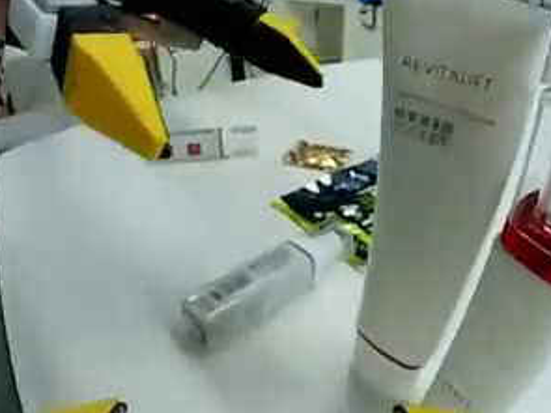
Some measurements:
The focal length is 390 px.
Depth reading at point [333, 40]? That's 348.1cm.
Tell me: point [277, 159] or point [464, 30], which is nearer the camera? The nearer one is point [464, 30].
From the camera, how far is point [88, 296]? That's 25.4cm.
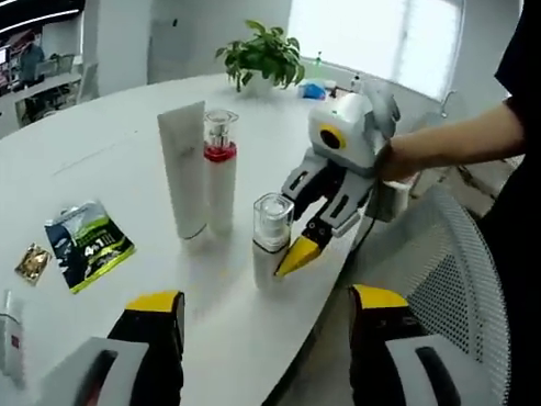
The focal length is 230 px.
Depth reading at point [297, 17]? That's 188.5cm.
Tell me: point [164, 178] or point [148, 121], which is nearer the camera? The nearer one is point [164, 178].
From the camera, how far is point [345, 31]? That's 177.8cm.
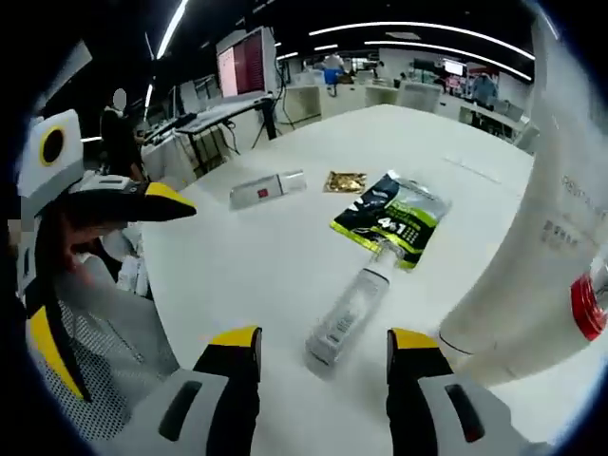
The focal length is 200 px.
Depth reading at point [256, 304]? That's 18.9cm.
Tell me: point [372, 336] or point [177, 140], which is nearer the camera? The nearer one is point [372, 336].
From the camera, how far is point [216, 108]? That's 56.2cm.
